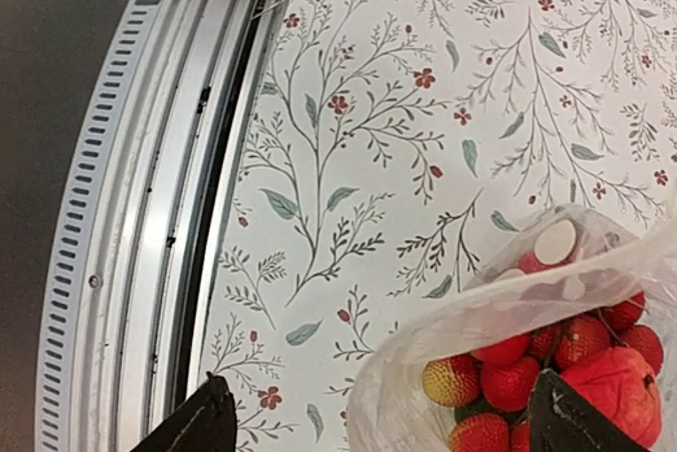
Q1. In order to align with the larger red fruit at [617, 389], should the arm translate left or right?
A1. right

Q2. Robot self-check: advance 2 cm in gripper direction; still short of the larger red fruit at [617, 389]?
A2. yes

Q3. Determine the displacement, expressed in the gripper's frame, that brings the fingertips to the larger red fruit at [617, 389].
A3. 11.2 cm right; 7.5 cm down; 4.5 cm forward

